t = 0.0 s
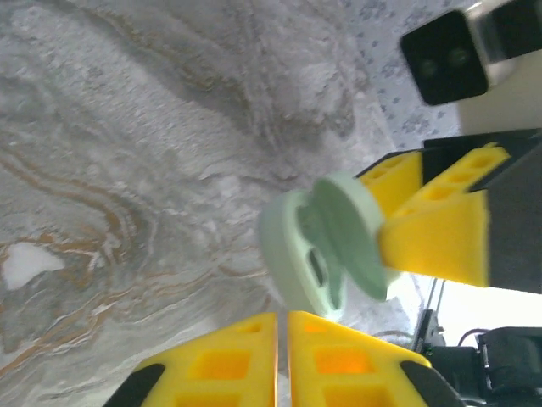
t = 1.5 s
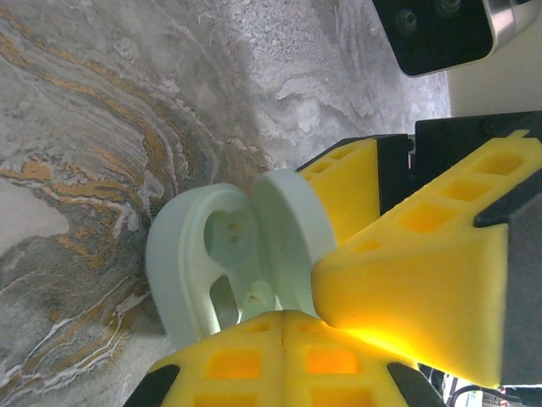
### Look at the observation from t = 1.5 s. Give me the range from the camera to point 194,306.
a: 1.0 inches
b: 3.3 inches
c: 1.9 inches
b

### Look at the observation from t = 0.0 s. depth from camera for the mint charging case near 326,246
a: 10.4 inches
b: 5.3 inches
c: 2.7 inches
b

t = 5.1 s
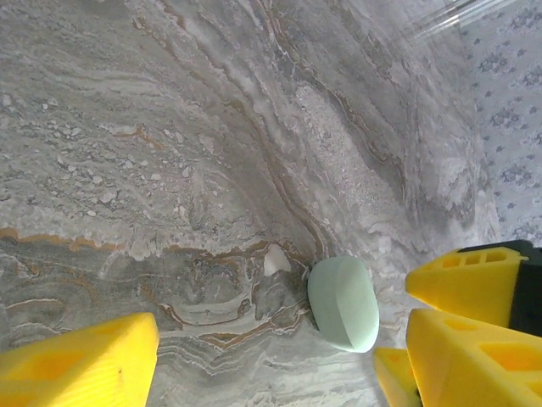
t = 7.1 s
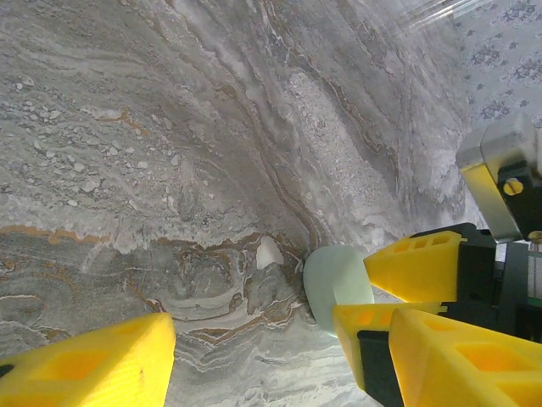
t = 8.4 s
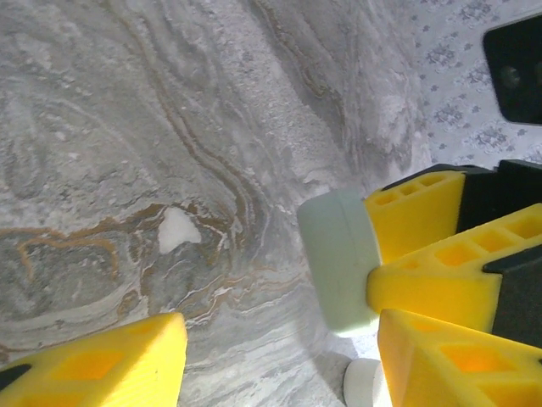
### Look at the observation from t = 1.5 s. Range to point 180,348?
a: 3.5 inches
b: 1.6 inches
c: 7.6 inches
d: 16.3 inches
a

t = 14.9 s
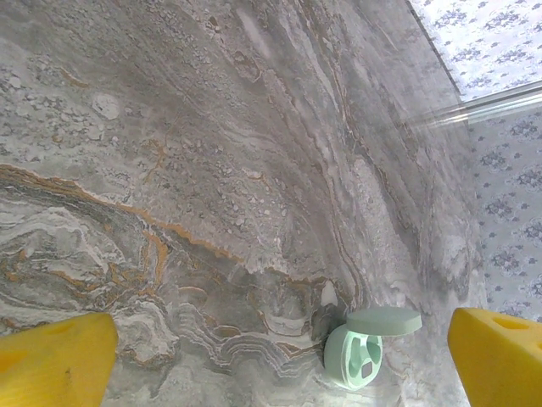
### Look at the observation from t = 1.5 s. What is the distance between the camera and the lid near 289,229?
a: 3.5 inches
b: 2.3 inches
a

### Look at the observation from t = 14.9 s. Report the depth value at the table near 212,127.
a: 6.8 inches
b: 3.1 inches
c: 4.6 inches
a

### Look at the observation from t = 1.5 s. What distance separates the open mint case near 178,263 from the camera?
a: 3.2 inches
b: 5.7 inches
a

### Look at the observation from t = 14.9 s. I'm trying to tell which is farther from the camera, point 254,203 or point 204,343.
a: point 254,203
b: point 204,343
a

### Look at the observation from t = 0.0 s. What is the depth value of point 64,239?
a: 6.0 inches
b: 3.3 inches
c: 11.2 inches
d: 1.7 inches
a

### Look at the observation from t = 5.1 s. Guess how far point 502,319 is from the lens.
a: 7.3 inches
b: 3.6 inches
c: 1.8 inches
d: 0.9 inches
a

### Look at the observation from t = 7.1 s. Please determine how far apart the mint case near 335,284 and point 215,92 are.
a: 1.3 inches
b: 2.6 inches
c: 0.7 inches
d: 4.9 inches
d

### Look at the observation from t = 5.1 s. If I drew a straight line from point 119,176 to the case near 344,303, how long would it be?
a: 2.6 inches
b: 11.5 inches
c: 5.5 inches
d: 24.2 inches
c

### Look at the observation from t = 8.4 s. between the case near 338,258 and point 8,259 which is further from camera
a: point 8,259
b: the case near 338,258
b

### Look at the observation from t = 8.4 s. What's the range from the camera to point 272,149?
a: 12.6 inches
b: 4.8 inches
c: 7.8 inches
c

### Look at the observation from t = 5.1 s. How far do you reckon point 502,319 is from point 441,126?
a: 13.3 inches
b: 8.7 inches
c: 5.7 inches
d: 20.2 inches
a

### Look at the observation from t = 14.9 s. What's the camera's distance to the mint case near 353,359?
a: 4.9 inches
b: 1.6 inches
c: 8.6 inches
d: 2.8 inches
c

